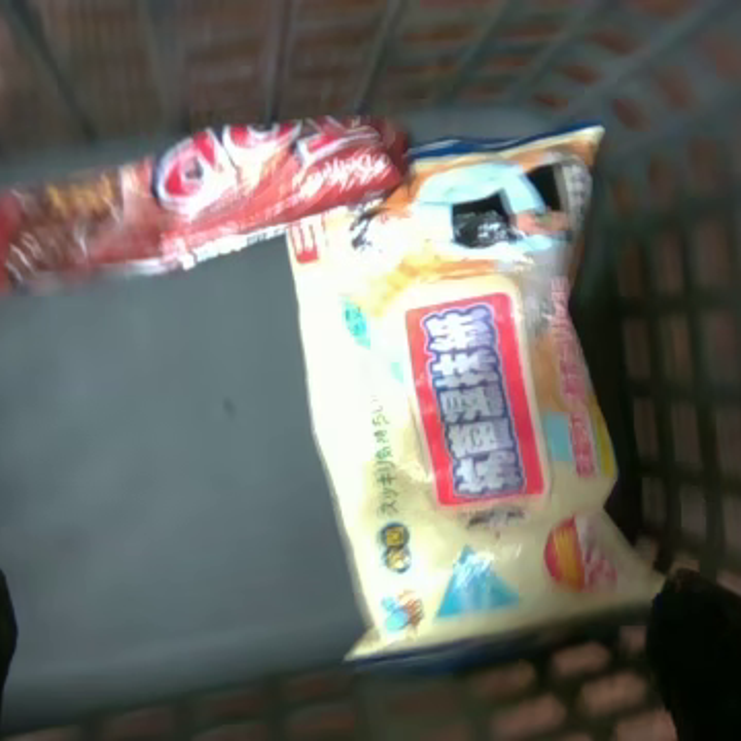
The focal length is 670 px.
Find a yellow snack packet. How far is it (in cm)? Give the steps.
Position in the image: (466, 445)
Edge pixels: (440, 143), (503, 633)
Size in the image = √((503 − 440)² + (633 − 143)²) = 494 px
Actual size ≈ 20.1 cm
Depth = focal length × actual size / size in the image = 670 × 20.1 / 494 = 27.3 cm
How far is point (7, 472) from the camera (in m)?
0.27
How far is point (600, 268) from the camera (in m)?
0.29
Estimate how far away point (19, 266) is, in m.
0.27
